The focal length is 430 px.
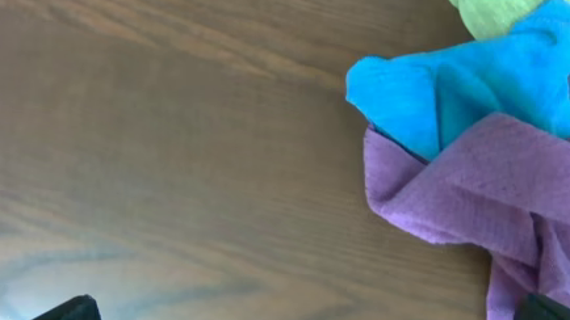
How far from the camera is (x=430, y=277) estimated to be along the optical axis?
360 millimetres

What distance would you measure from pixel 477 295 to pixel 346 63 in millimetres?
241

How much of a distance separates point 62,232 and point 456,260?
1.077 ft

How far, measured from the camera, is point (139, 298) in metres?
0.332

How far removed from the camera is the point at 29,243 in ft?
1.093

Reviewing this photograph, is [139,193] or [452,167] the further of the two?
[139,193]

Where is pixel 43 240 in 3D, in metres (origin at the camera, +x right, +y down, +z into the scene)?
(-0.187, 0.063, 0.335)

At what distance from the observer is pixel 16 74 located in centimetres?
36.6

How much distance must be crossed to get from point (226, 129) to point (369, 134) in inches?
4.91

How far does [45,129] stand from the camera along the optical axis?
0.357m

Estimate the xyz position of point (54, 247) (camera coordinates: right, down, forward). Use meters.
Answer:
(-0.178, 0.068, 0.334)

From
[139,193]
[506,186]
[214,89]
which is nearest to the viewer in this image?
[506,186]

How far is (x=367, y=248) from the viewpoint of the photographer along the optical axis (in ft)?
1.185

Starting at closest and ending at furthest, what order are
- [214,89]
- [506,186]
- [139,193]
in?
[506,186] < [139,193] < [214,89]

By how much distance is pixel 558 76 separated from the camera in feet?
1.173

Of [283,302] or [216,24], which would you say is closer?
[283,302]

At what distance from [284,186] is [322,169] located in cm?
3.7

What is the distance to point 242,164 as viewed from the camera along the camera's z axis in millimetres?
368

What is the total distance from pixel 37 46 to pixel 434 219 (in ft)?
1.186

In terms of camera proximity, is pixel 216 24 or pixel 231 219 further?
pixel 216 24

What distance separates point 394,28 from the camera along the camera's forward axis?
16.54 inches

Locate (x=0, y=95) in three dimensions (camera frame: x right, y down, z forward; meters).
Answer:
(-0.234, -0.054, 0.360)

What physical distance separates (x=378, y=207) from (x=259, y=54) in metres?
0.176
